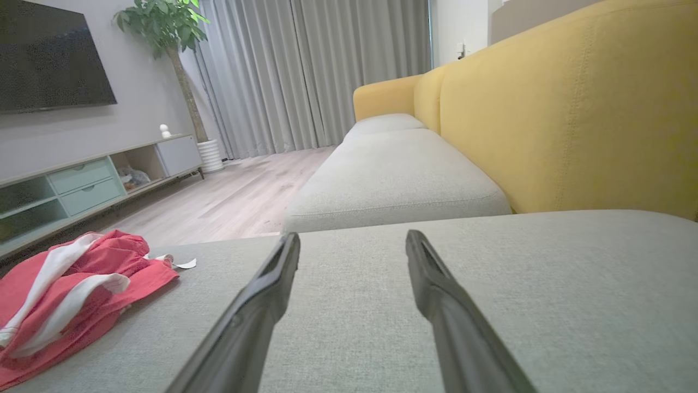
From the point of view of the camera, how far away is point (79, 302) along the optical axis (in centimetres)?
26.5

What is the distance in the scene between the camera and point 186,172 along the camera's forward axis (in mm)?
2621

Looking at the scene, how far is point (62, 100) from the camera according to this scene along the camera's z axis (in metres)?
1.855

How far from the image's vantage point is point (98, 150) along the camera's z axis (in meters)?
2.156

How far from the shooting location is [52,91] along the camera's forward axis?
179.0 centimetres

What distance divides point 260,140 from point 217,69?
1001 mm

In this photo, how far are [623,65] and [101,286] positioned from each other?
791 mm

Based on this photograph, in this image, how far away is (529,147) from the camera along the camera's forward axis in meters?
0.561

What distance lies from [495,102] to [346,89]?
2.976m

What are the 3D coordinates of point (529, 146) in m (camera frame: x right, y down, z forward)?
(0.380, -0.152, 0.561)

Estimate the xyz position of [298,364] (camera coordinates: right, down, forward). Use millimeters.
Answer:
(-41, 119, 217)

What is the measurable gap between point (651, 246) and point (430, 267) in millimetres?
380

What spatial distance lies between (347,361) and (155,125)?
11.074ft

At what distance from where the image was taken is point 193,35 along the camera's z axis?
2.644 metres

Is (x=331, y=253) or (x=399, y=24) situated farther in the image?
(x=399, y=24)

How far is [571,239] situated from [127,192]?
268.5 cm

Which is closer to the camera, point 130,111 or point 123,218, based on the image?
point 123,218

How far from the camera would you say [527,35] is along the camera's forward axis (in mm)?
622

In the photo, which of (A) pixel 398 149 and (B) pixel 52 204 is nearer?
(A) pixel 398 149

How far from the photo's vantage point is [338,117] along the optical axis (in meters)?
3.500

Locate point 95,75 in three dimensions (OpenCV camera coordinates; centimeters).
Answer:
(-208.1, -117.6, 210.3)

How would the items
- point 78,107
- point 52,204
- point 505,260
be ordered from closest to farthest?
point 505,260, point 52,204, point 78,107

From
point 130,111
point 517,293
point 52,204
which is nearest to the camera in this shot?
point 517,293
